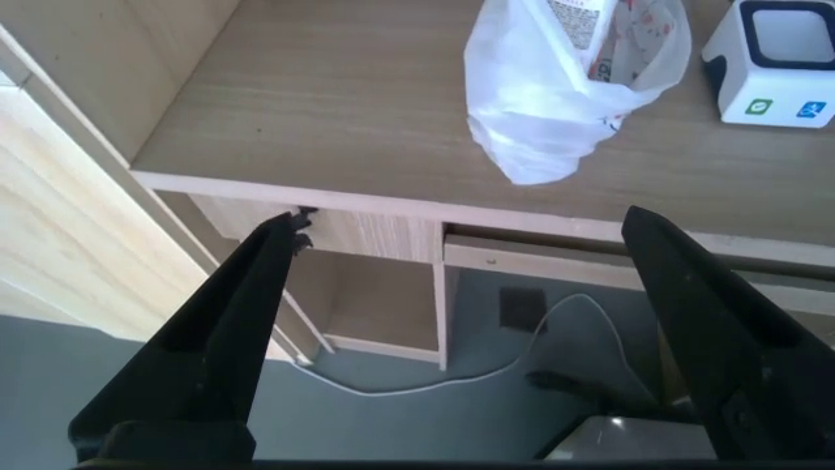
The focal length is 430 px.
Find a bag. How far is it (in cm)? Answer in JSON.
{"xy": [546, 111], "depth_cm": 32.9}
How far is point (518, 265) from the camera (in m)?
0.510
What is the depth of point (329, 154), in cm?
43.6
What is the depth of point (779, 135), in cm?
42.2
